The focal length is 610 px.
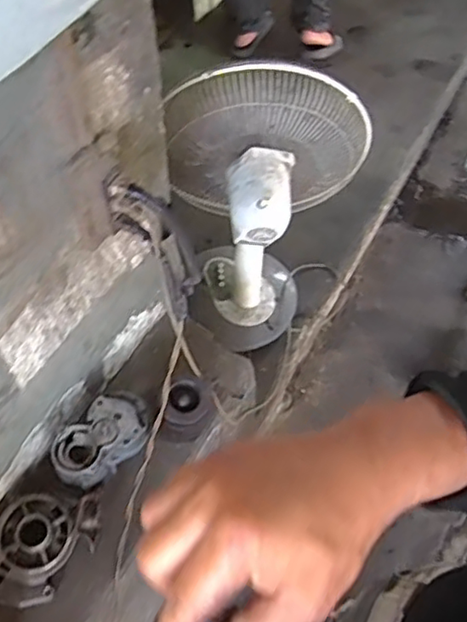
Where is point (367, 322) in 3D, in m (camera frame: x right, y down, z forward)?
(0.378, 0.030, 1.727)

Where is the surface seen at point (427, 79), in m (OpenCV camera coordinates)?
(0.641, -0.765, 1.964)

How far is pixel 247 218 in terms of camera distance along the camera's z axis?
3.488ft

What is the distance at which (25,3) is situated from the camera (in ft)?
1.518

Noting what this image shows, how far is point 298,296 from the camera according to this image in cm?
145.9

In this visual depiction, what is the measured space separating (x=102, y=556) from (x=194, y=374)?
11.06 inches

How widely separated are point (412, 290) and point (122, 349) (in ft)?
3.556

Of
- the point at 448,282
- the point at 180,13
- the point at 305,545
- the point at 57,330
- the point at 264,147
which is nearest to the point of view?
the point at 305,545

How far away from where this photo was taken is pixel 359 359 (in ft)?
5.412

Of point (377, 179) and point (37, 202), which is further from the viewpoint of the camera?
point (377, 179)

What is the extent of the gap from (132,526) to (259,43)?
1.695 meters

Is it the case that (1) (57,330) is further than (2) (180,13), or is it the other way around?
(2) (180,13)

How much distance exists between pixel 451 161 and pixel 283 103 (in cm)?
130.4

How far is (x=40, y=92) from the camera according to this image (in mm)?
570

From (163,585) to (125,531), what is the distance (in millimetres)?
620

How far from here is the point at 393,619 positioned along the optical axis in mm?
563

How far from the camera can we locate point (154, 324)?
42.35 inches

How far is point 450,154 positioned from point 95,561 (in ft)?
5.862

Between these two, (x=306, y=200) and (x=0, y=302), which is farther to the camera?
(x=306, y=200)

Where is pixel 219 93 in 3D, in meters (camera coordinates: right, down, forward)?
(-0.022, -0.355, 0.971)

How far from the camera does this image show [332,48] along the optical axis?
1893mm

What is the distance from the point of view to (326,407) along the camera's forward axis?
1.521 meters

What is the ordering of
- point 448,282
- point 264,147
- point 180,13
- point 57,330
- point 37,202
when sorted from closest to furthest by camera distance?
point 37,202
point 57,330
point 264,147
point 448,282
point 180,13
